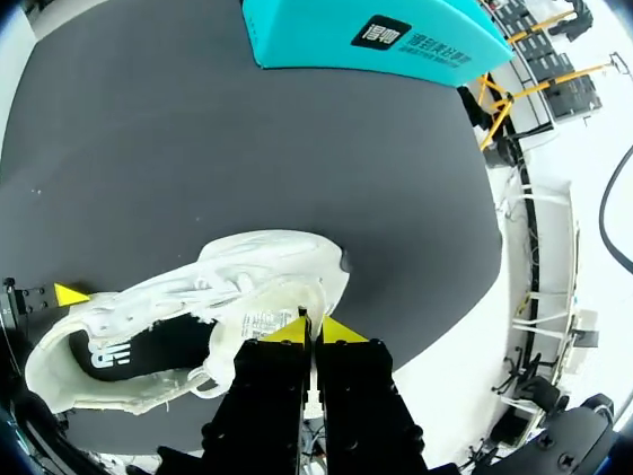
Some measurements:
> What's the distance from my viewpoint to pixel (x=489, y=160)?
Its depth is about 163.4 centimeters.
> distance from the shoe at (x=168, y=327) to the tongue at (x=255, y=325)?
My estimate is 11.2 centimeters.
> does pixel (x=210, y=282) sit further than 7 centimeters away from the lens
yes
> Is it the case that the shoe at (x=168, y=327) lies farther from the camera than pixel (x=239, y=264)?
yes
